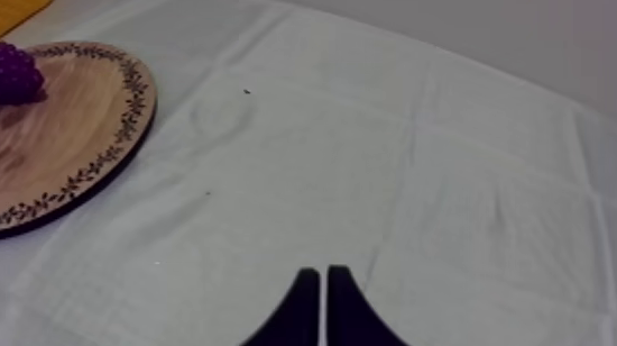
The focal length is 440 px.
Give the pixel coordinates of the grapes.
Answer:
[8,72]

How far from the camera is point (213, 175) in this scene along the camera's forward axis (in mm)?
348

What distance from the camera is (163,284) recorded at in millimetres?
272

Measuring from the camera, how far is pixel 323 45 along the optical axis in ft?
1.712

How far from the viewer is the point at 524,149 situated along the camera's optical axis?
447 millimetres

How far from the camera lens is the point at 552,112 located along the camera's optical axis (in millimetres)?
516

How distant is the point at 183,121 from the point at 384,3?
33.6 centimetres

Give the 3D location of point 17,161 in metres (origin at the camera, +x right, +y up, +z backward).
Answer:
(-0.249, 0.011, -0.312)

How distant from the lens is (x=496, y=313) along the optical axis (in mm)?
297

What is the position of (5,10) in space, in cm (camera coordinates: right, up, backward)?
(-40.1, 21.2, -44.3)

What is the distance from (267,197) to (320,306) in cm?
24.6

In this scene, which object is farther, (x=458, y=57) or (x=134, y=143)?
(x=458, y=57)

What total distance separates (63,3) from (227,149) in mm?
399

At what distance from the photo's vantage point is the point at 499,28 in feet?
1.763

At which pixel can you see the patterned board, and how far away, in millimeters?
(53, 148), 328 millimeters

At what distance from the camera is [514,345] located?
0.914 ft

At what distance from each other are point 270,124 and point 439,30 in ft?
1.010

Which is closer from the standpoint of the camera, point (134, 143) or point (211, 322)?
point (211, 322)

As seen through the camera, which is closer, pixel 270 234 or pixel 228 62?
pixel 270 234
